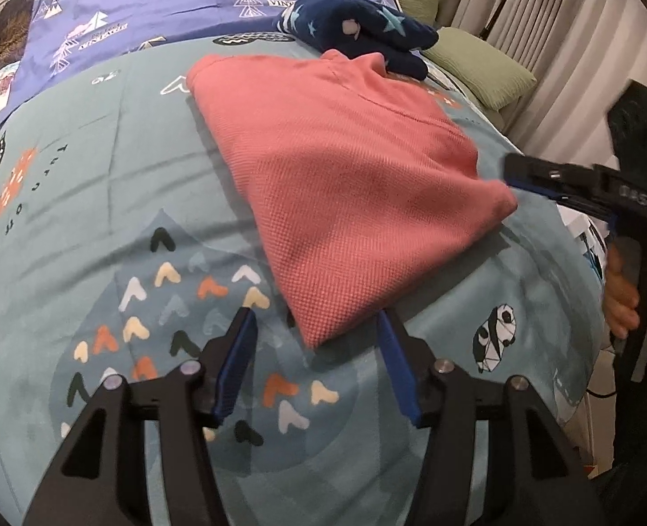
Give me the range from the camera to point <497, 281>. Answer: 17 centimetres.
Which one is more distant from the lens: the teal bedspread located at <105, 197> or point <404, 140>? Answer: Point <404, 140>.
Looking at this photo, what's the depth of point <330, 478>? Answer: 9 centimetres.
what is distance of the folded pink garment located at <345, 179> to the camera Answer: 13 centimetres.
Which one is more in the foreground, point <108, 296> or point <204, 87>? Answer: Point <108, 296>.
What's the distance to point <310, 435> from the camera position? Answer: 10 centimetres.
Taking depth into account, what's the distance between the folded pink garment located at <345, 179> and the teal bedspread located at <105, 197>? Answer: 15 centimetres.
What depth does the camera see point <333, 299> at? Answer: 12 centimetres.
